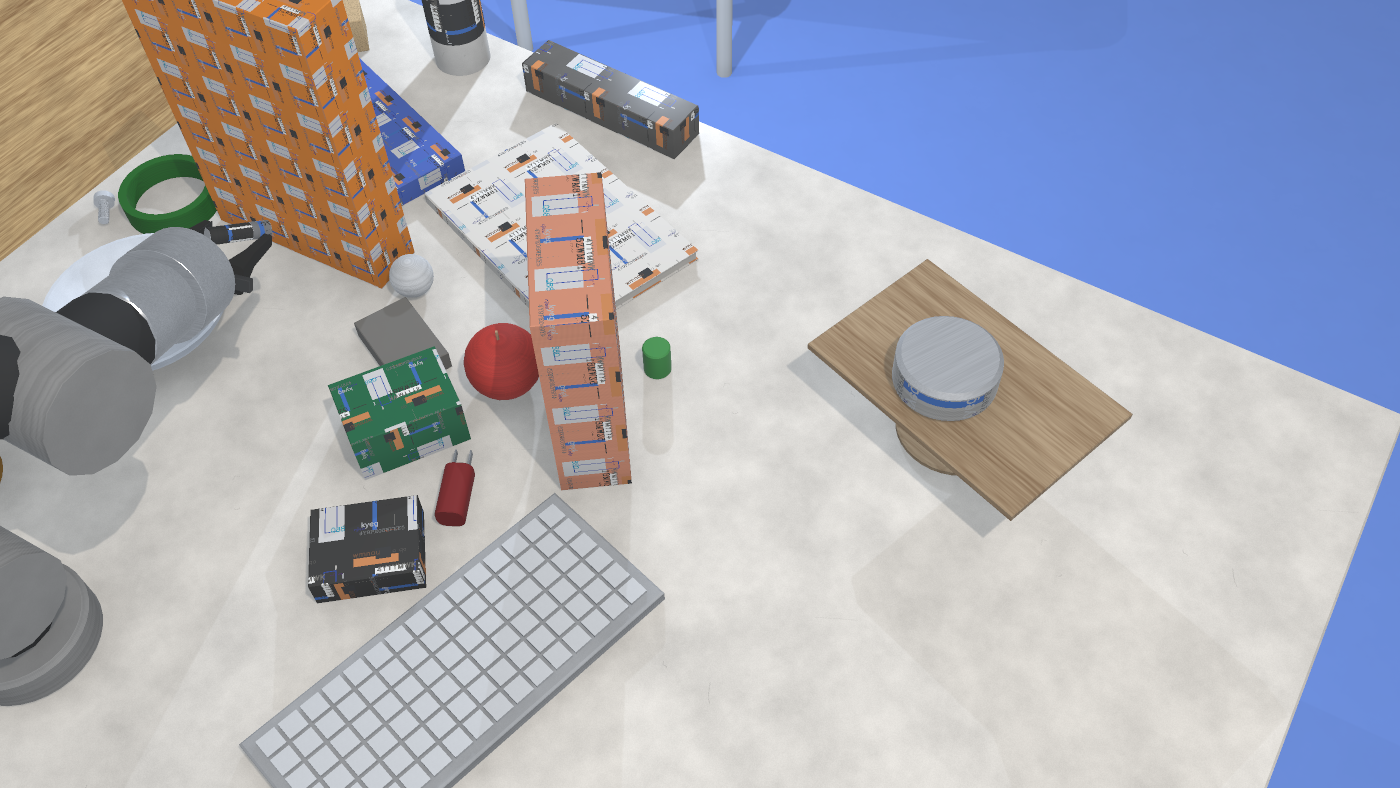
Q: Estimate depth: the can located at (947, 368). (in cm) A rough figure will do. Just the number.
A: 99
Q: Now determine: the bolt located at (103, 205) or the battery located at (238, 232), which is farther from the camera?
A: bolt
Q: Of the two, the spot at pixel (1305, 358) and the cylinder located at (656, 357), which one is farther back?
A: spot at pixel (1305, 358)
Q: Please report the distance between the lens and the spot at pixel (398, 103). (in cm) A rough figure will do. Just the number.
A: 131
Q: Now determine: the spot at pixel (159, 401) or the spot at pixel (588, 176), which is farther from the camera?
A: spot at pixel (159, 401)
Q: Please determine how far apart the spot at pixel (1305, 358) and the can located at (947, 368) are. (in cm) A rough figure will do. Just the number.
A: 118
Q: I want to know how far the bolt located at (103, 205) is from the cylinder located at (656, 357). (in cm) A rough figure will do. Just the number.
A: 58
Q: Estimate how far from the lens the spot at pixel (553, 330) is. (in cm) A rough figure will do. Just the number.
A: 89
